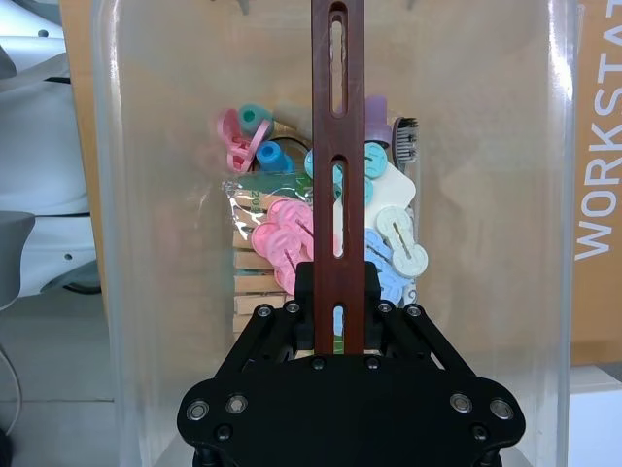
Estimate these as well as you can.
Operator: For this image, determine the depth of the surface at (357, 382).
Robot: Close to 11.5 centimeters.
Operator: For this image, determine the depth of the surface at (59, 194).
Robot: Close to 46.0 centimeters.
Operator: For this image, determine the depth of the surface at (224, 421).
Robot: Close to 10.4 centimeters.
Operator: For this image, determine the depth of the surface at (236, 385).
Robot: Close to 11.5 centimeters.
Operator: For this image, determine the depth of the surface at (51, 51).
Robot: Close to 41.5 centimeters.
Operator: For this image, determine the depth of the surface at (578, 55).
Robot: Close to 35.6 centimeters.
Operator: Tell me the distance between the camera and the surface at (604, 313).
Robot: It's roughly 41.5 centimeters from the lens.
